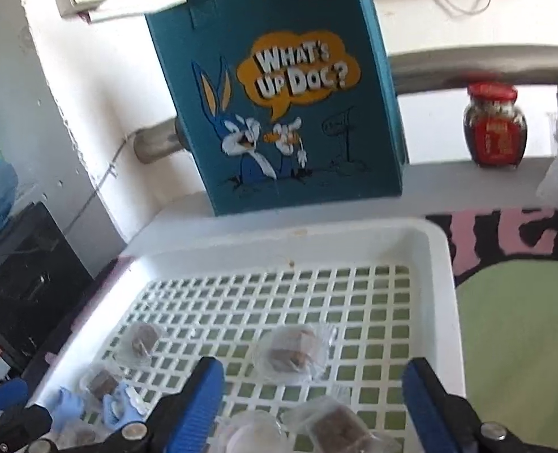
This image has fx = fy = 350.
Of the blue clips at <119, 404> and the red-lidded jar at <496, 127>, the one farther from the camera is the red-lidded jar.
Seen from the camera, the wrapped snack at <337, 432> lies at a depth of 0.137 m.
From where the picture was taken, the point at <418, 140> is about 1.344 m away.
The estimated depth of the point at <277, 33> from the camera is 0.341 m.
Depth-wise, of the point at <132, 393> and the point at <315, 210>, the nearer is the point at <132, 393>.
